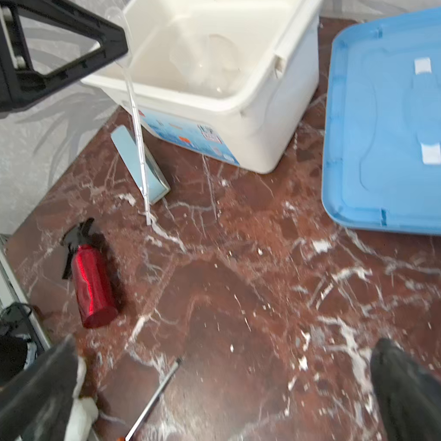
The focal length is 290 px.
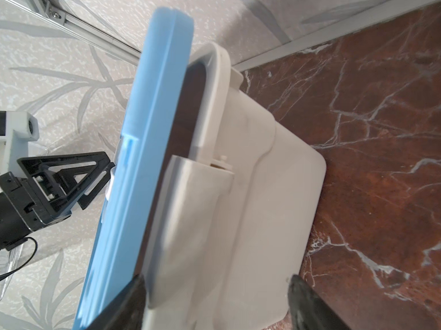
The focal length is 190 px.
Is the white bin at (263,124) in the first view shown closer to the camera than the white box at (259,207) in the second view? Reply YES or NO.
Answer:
NO
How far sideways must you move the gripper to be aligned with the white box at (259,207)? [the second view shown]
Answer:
Right: 0.036 meters
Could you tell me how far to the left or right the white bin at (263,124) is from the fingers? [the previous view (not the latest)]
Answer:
Right: 0.058 meters
